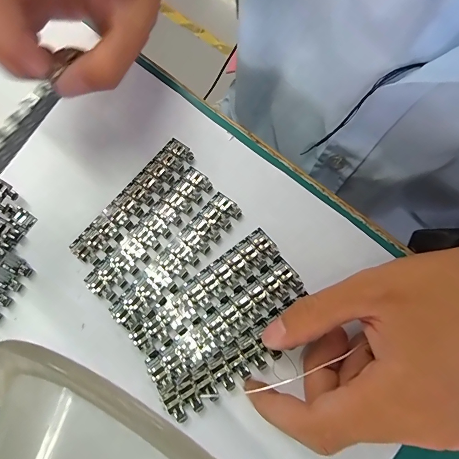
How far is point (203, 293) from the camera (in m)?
0.220
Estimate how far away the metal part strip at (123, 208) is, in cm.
24.6
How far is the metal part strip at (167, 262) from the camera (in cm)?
23.0
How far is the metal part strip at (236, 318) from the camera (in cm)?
21.5
